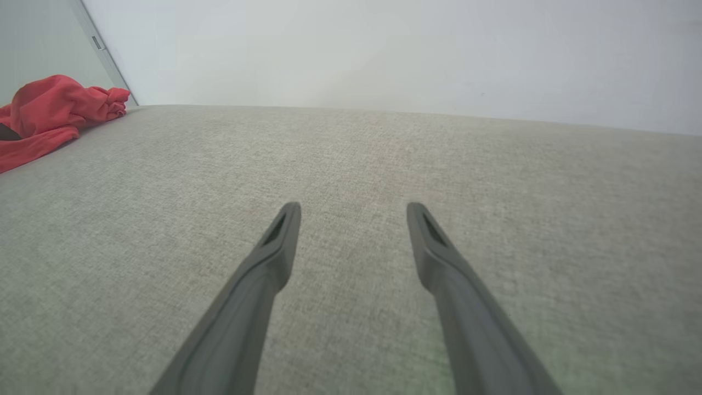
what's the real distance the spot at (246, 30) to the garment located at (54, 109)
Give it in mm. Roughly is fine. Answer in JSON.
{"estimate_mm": 344}
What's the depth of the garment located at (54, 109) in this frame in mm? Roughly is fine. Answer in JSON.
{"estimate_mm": 303}
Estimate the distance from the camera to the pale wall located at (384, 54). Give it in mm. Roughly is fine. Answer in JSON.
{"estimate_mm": 444}
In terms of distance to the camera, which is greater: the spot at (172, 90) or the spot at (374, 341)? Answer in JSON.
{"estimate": "spot at (172, 90)"}
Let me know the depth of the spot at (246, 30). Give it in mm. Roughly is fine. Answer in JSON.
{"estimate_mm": 518}
